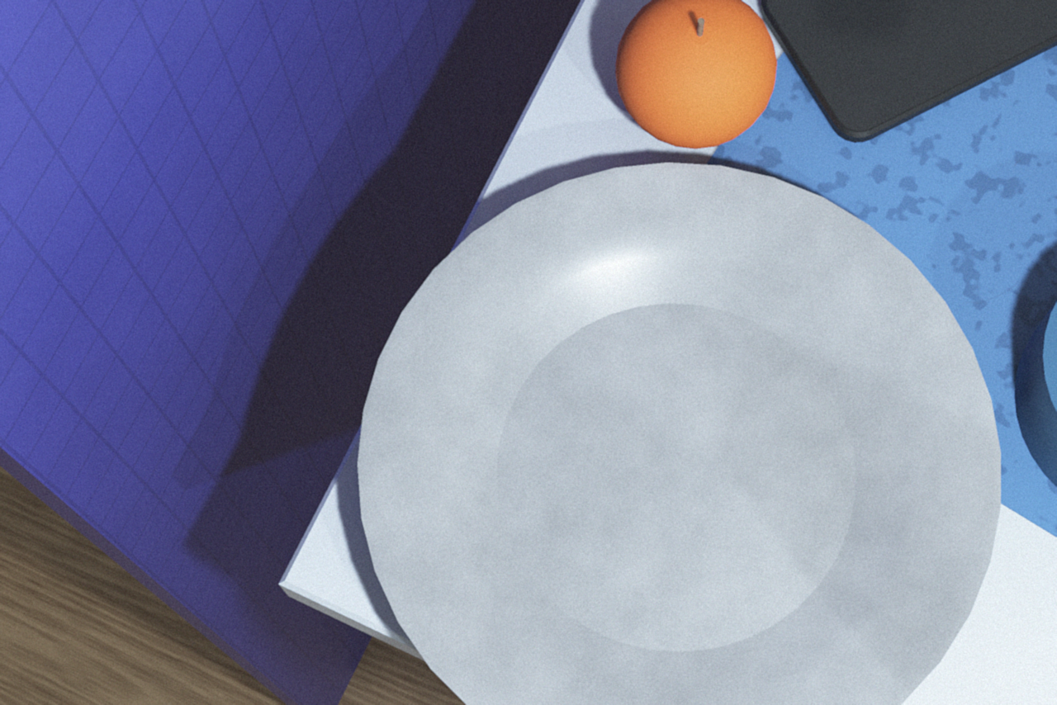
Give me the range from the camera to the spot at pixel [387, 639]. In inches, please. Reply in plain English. Around 28.0 inches.
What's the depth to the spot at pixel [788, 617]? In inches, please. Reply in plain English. About 27.2 inches.
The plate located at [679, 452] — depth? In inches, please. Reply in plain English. Around 28.0 inches.
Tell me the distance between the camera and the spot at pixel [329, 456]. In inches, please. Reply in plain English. Somewhere near 40.5 inches.
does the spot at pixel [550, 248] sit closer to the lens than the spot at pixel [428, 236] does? Yes.
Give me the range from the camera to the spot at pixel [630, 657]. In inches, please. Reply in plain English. That's 27.0 inches.
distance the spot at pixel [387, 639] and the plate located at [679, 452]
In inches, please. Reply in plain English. roughly 5.1 inches
